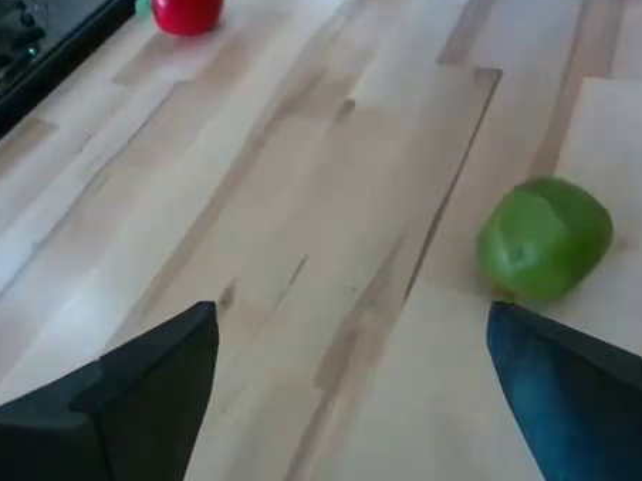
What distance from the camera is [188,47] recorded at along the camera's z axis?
388mm

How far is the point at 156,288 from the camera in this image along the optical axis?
24.6 cm

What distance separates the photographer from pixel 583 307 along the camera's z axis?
190 millimetres

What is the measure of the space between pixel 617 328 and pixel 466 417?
7.0 centimetres

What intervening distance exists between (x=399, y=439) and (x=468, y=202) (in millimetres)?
119

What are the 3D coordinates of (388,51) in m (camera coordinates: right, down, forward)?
(0.047, -0.131, 0.320)

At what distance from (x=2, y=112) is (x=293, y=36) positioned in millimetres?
250

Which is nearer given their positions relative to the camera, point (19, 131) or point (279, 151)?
point (279, 151)

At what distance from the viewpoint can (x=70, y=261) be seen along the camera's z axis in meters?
0.273

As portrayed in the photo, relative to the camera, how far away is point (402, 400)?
185 mm

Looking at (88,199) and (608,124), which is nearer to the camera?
(608,124)

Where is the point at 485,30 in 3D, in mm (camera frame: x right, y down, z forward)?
(110, -141, 310)

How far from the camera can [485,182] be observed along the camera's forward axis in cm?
23.7

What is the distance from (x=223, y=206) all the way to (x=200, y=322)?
0.604 ft

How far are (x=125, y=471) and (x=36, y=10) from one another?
339.7 cm

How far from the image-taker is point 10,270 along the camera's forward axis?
0.280 metres

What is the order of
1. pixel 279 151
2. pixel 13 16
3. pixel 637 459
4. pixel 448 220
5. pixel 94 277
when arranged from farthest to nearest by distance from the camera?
pixel 13 16, pixel 279 151, pixel 94 277, pixel 448 220, pixel 637 459

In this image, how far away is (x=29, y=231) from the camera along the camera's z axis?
0.297 metres

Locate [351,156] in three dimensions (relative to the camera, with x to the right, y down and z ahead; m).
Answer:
(0.018, -0.049, 0.269)

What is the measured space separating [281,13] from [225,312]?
27.7 centimetres

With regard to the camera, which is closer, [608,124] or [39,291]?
[608,124]

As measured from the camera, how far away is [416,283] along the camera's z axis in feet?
0.700

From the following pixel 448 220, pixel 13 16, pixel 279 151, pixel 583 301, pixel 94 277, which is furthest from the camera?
pixel 13 16
